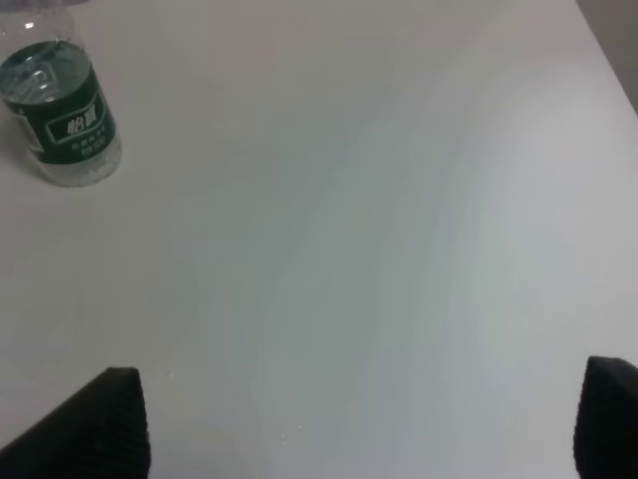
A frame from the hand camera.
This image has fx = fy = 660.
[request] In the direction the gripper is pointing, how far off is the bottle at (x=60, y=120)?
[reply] Something like 28.8 centimeters.
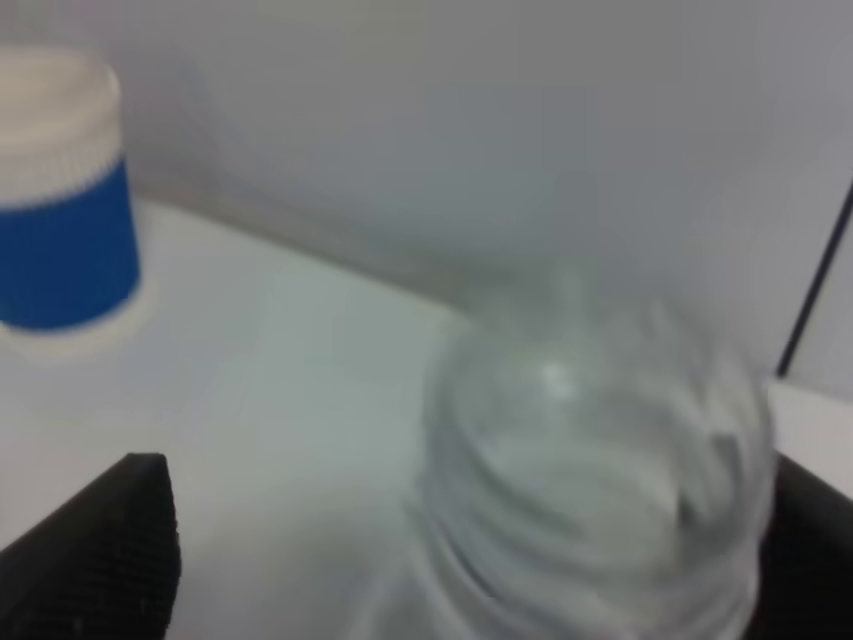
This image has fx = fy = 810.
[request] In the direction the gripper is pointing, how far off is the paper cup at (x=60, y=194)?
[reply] Something like 18.4 centimeters.
